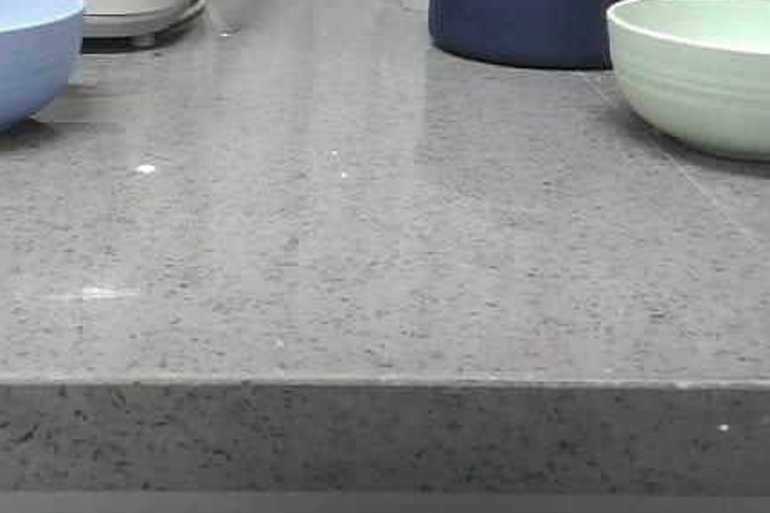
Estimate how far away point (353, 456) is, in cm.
25.3
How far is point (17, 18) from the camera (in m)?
0.49
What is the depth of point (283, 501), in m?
0.28
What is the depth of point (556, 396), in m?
0.24
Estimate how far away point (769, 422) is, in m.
0.25
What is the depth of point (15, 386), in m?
0.24
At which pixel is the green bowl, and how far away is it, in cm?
(736, 76), 35.5 cm
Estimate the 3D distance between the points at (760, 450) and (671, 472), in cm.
2.5
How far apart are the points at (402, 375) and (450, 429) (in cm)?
2.2
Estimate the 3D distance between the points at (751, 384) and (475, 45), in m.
0.35
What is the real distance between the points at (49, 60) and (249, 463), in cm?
23.6
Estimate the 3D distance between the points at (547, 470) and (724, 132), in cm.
19.4
